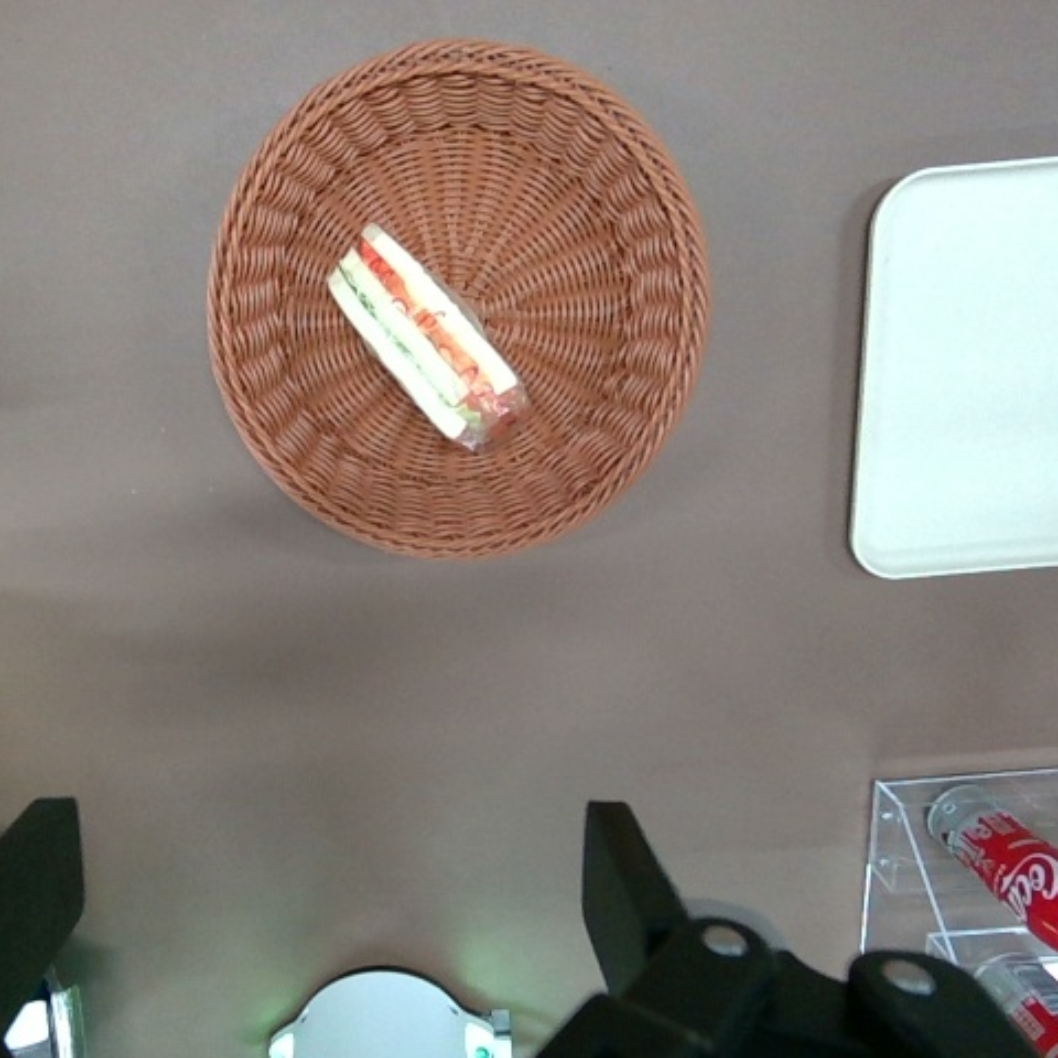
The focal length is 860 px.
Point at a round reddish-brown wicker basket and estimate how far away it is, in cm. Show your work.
Position in the image: (521, 181)
Edges: (210, 298), (706, 298)
Apparent span = 706 − 210 = 496 px
Actual span ≈ 28.8 cm
Depth = focal length × actual span ÷ apparent span = 860 × 28.8 ÷ 496 = 49.9 cm
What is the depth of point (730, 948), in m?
0.101
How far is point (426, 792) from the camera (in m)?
0.656
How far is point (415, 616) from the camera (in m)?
0.614
